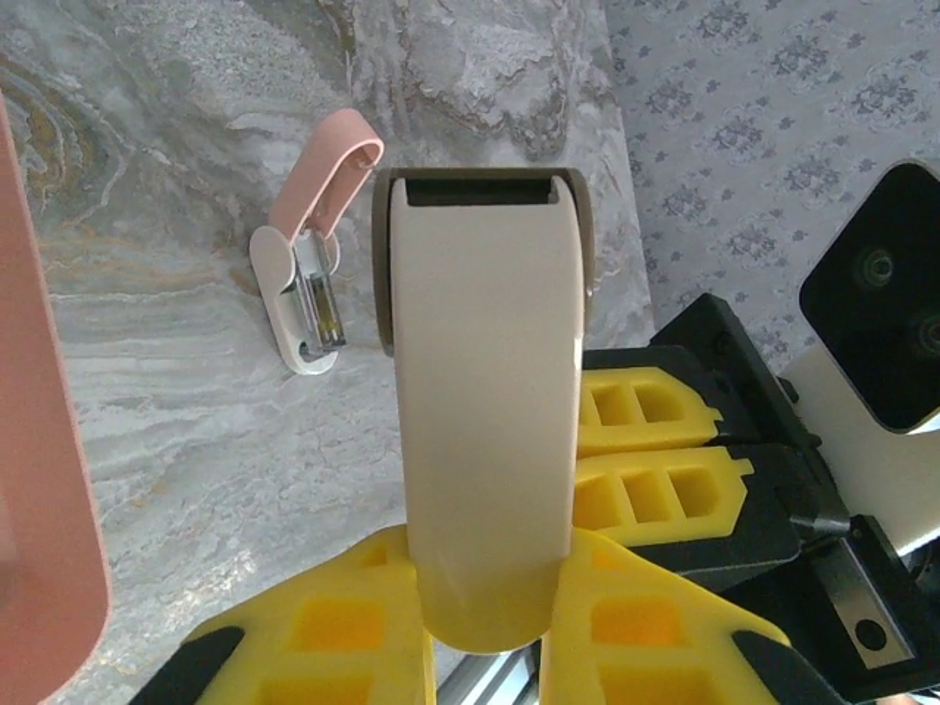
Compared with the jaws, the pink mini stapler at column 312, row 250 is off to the left.
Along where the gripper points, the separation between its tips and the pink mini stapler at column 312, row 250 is 167 millimetres.
